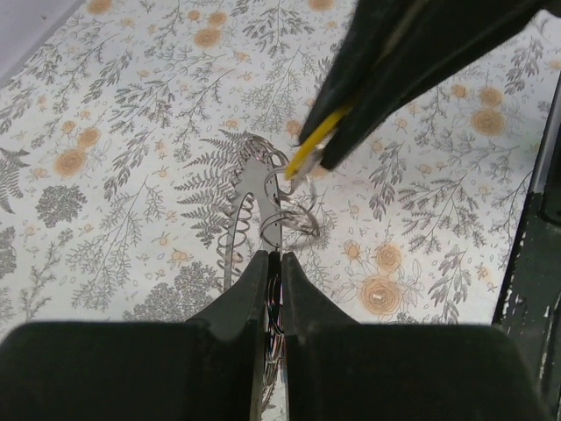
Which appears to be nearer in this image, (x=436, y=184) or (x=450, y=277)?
(x=450, y=277)

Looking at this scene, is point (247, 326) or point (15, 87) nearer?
point (247, 326)

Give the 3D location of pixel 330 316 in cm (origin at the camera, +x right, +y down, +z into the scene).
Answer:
(1.2, 2.4, 8.1)

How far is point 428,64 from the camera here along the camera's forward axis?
7.6 cm

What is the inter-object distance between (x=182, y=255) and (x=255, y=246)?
82 mm

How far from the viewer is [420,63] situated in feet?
0.249

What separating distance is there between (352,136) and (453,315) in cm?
31.2

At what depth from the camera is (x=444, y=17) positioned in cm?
6.8

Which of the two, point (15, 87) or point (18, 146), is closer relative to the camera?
point (18, 146)

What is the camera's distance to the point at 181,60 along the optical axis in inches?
19.31

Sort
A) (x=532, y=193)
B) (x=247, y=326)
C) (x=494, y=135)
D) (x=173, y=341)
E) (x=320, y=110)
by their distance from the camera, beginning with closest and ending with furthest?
(x=173, y=341)
(x=247, y=326)
(x=320, y=110)
(x=532, y=193)
(x=494, y=135)

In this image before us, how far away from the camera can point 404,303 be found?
13.62 inches

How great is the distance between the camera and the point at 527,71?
44.6cm

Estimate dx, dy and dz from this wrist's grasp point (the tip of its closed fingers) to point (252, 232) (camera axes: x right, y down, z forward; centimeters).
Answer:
(-3.1, 0.2, 23.8)

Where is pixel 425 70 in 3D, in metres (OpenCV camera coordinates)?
(0.033, -0.033, 0.077)

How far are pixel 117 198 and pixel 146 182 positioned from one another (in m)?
0.039

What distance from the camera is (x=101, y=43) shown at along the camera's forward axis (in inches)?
20.26

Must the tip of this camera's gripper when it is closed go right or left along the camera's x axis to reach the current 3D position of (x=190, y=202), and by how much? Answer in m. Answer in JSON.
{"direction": "left", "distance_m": 0.105}

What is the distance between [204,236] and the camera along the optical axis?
0.387 m

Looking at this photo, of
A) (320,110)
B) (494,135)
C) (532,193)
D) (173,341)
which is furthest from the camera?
(494,135)

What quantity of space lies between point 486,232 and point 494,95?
0.194 m

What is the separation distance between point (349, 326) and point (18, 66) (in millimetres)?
665

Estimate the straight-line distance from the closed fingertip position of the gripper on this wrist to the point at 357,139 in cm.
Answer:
7.1

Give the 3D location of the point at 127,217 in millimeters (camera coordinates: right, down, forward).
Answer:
(-183, 3, 401)

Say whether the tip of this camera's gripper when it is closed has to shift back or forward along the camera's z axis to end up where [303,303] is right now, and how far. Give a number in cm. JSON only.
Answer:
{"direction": "back", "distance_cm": 5.9}

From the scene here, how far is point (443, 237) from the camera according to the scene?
1.213 ft

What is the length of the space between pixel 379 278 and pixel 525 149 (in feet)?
0.797
